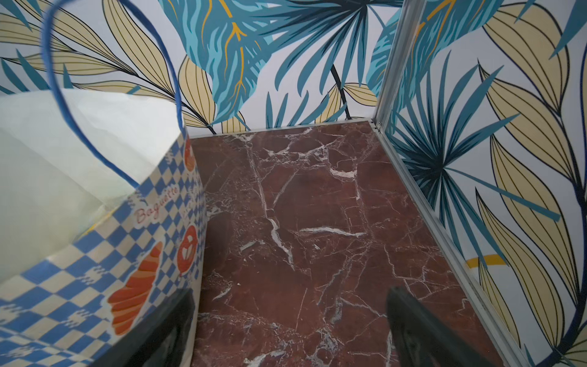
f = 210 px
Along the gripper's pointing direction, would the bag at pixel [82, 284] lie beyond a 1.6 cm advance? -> yes
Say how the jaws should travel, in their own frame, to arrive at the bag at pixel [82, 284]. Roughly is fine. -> 14 cm left / 3 cm down / 3 cm forward
